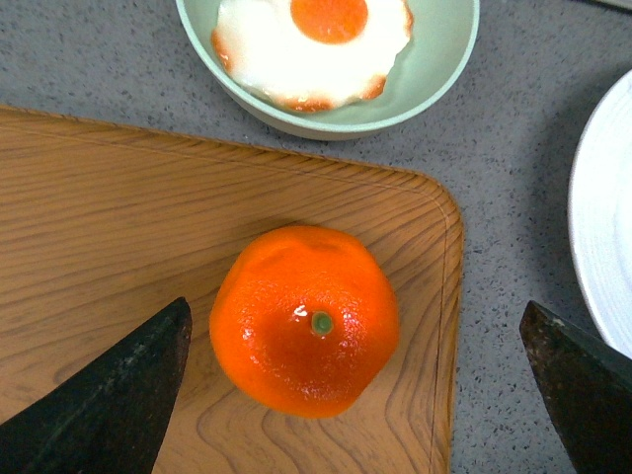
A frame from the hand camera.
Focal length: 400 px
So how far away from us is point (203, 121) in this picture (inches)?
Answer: Point (203, 121) sits about 8.3 in away.
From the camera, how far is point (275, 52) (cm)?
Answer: Maybe 19.3 cm.
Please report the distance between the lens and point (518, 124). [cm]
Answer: Approximately 24.2 cm.
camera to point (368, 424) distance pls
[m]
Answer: It's 0.193 m away.
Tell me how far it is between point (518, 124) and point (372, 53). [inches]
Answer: Straight line: 4.2 in.
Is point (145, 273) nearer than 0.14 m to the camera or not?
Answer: No
